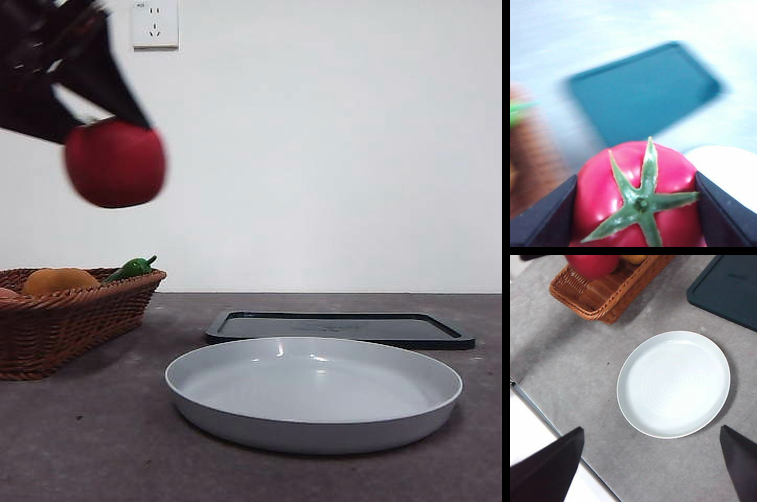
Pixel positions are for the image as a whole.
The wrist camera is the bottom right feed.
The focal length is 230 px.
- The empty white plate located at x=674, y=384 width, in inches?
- 7.3 in
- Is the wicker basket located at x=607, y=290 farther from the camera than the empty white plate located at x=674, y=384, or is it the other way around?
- The wicker basket
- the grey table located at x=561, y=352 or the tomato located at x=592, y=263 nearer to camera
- The tomato
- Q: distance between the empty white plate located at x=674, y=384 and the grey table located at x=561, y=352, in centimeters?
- 27.4 cm
